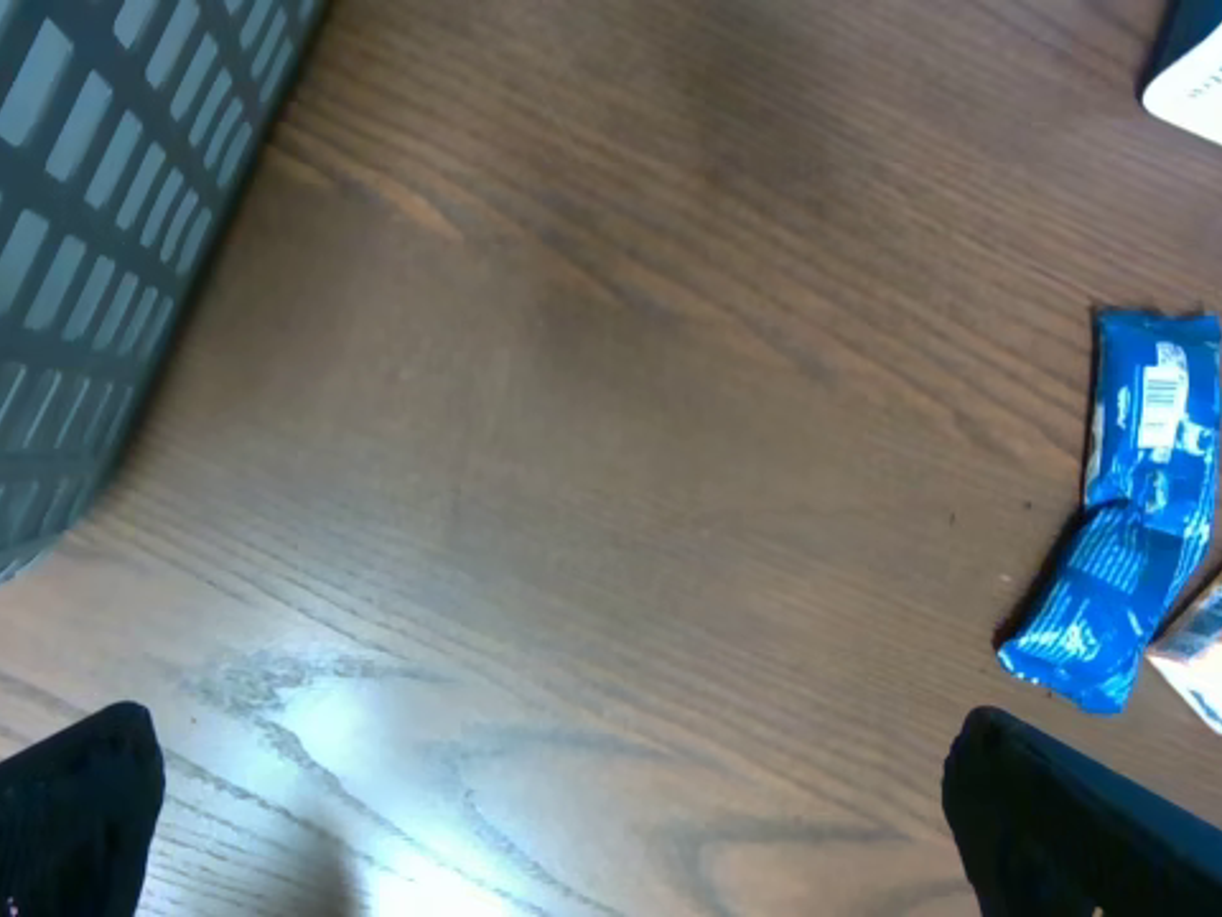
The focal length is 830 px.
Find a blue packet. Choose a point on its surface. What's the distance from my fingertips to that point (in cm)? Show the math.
Where the fingertips would meet: pixel (538, 753), depth ≈ 9.5 cm
Blue packet: pixel (1139, 543), depth ≈ 37.0 cm
Forward = object depth − fingertip depth = 37.0 − 9.5 = 27.5 cm
Right of the fingertips ≈ 26.9 cm
Down from the fingertips ≈ 0.4 cm
Straight-line distance = √(forward² + right² + down²) = √(27.5² + 26.9² + 0.4²) = 38.5 cm
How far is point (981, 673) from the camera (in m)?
0.39
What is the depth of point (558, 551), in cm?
36.8
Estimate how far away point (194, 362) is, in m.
0.35
